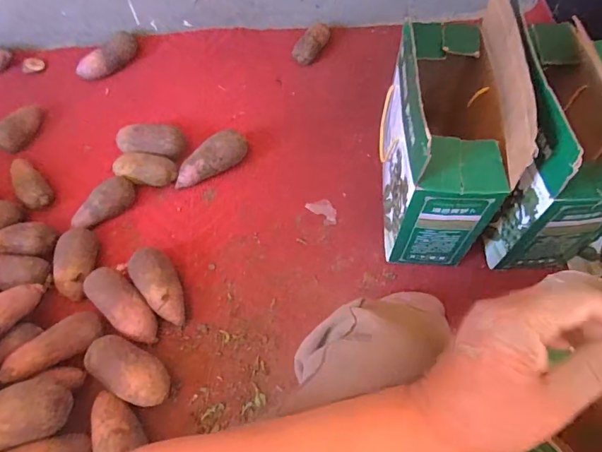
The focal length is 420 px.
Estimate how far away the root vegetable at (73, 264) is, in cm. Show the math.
Opposite edges: (84, 228), (67, 298)
Real size ~ 14.2 cm
Apparent size = sqrt((84 - 67)**2 + (298 - 228)**2) = 72 px
Depth = focal length * real size / apparent size = 420 * 14.2 / 72 = 82.8 cm
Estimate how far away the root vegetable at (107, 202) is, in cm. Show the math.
Opposite edges: (71, 226), (132, 182)
Real size ~ 15.9 cm
Apparent size = sqrt((132 - 71)**2 + (226 - 182)**2) = 75 px
Depth = focal length * real size / apparent size = 420 * 15.9 / 75 = 89.0 cm
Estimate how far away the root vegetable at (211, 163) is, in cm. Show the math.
Opposite edges: (175, 182), (248, 145)
Real size ~ 18.1 cm
Apparent size = sqrt((248 - 175)**2 + (182 - 145)**2) = 82 px
Depth = focal length * real size / apparent size = 420 * 18.1 / 82 = 92.7 cm
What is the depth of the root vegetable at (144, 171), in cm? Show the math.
Opposite edges: (112, 163), (177, 174)
Real size ~ 14.3 cm
Apparent size = sqrt((177 - 112)**2 + (174 - 163)**2) = 66 px
Depth = focal length * real size / apparent size = 420 * 14.3 / 66 = 91.0 cm
